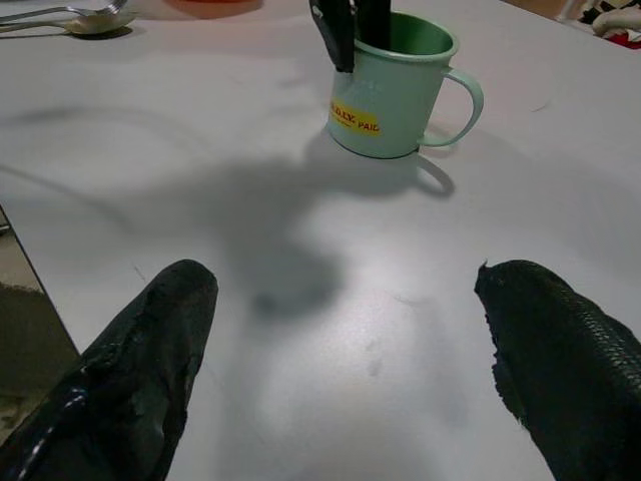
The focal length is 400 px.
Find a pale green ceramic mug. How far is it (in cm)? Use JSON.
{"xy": [382, 107], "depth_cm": 28.1}
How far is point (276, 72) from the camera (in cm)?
39.6
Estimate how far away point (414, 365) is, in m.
0.199
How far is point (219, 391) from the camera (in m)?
0.180
